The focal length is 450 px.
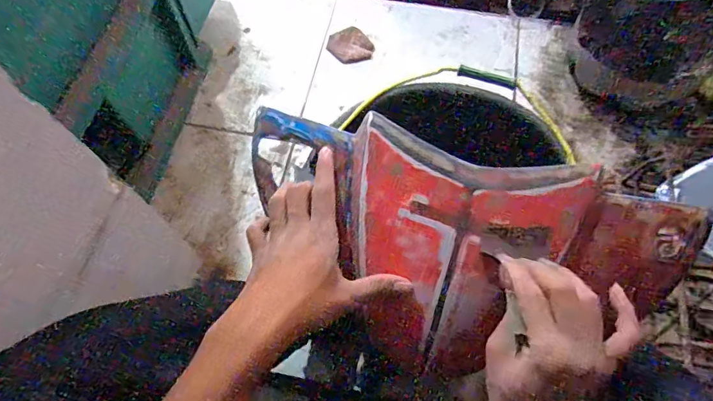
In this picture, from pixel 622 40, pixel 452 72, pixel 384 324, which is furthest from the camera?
pixel 622 40

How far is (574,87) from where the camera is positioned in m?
0.889

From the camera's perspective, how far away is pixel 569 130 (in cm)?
86.5

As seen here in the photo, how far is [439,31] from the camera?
0.968m

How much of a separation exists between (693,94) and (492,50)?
1.175 ft

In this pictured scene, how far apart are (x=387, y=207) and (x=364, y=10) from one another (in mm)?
742

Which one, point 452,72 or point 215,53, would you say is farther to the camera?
point 215,53

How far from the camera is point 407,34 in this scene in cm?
96.5

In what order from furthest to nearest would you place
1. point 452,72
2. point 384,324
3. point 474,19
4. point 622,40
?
1. point 474,19
2. point 622,40
3. point 452,72
4. point 384,324

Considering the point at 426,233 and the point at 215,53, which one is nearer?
the point at 426,233

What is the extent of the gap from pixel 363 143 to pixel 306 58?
2.007ft

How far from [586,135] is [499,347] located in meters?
0.653

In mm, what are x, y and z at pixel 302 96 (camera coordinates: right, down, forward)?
(-107, -207, 897)

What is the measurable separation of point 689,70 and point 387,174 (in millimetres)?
725

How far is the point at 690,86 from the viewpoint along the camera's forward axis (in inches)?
31.09

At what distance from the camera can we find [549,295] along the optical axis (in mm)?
319

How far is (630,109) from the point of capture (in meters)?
0.837

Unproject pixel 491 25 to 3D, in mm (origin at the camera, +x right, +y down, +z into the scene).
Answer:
(288, -373, 966)

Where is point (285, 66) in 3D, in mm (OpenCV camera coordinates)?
(-147, -276, 930)

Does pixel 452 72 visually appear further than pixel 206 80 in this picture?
No

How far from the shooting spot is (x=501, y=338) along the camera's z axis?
33.8 cm

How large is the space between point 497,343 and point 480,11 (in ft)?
2.808

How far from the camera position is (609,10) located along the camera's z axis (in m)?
0.883
